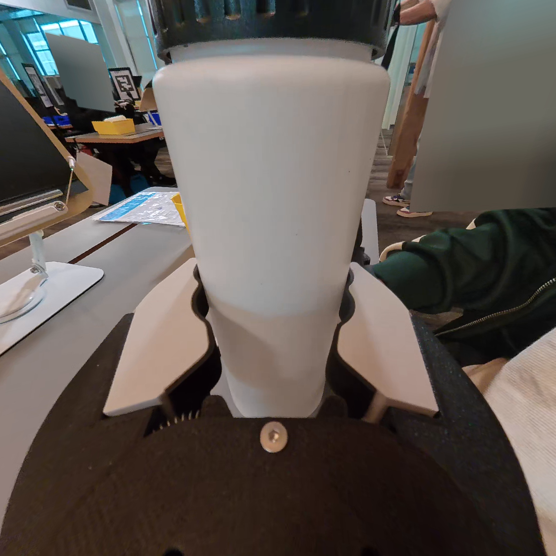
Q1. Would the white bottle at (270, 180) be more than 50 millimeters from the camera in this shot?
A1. yes

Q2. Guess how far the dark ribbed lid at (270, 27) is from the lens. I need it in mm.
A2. approximately 49 millimeters

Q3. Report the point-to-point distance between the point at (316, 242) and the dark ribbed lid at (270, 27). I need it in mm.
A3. approximately 52 millimeters

